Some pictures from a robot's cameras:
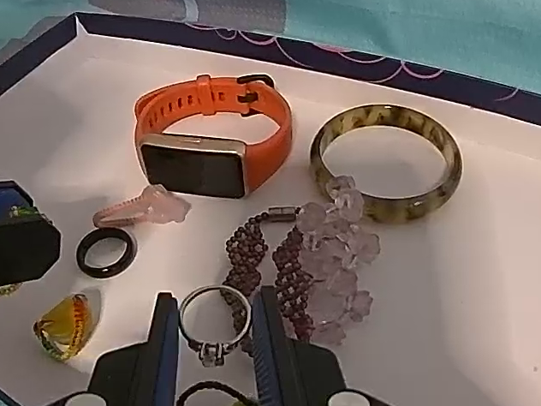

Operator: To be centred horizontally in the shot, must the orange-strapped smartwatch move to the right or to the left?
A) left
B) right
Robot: B)
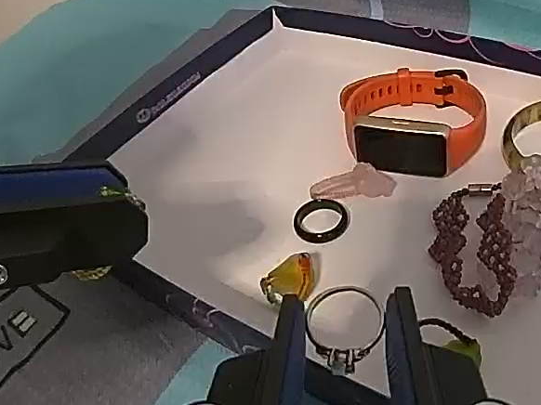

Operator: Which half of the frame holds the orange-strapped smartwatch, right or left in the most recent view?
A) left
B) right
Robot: B)
